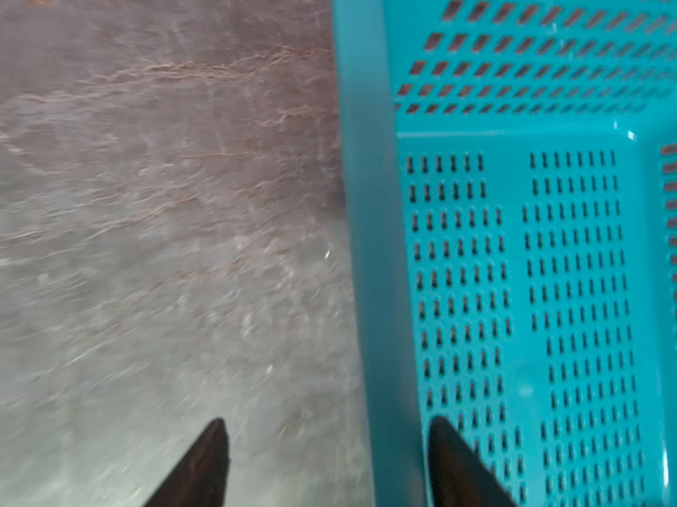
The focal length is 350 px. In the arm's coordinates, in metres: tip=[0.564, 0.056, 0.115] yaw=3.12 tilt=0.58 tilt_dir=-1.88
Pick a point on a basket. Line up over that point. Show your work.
Basket: at (362, 208)
Spot straight below the gripper: (288, 358)
Gap right in the image ~ 0.007 m
Gap up in the image ~ 0.056 m
Image right, in the arm's axes = (cos(yaw), sin(yaw)) = (cos(3.12), sin(3.12)) = (-1.000, 0.022)
Image up, in the arm's axes = (-sin(yaw), cos(yaw)) = (-0.022, -1.000)
Move = gap right * image right + gap up * image up = 0.007 * (-1.000, 0.022) + 0.056 * (-0.022, -1.000) = (-0.008, -0.056) m
Target = tip + move = (0.564, 0.056) + (-0.008, -0.056) = (0.556, 0.000) m
Length of the move = sqrt((-0.008)**2 + (-0.056)**2) = 0.057 m
Lined up to begin with (within 0.02 m)? 0.057 >= 0.02, so no
